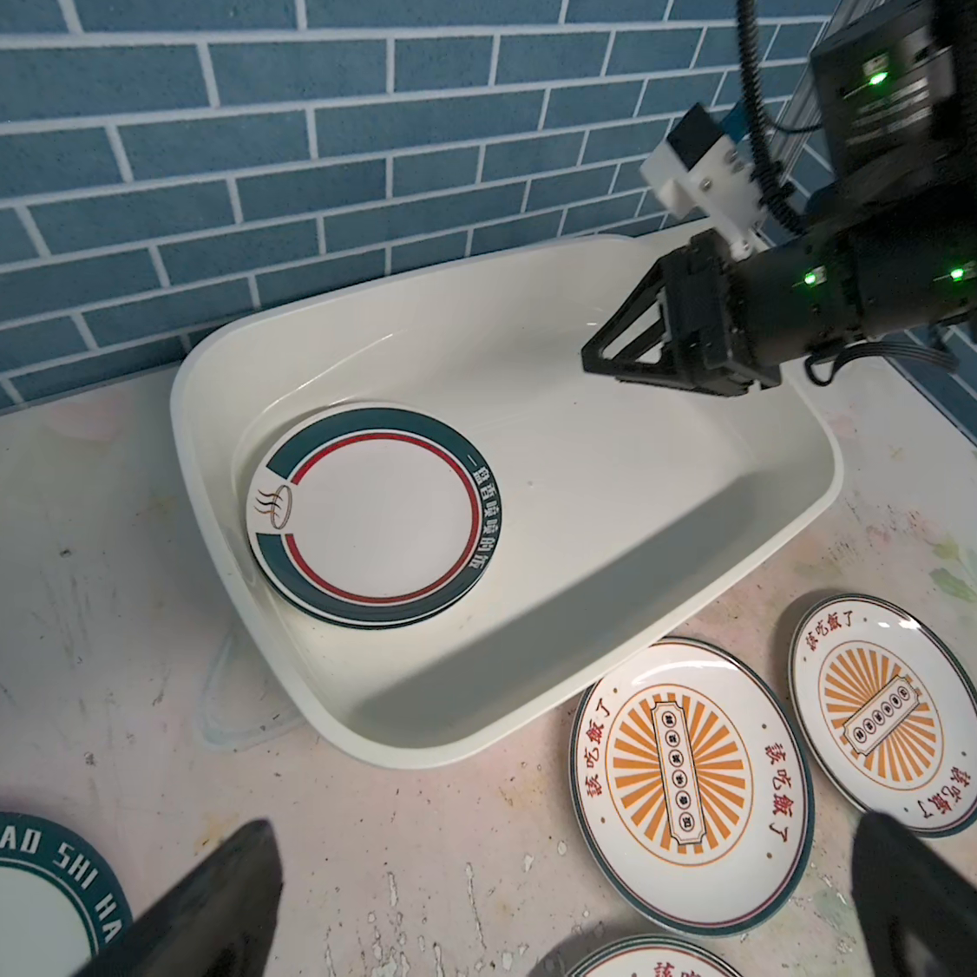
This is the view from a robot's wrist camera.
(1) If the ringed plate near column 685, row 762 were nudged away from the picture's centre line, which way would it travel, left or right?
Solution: right
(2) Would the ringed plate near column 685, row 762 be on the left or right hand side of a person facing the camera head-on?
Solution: left
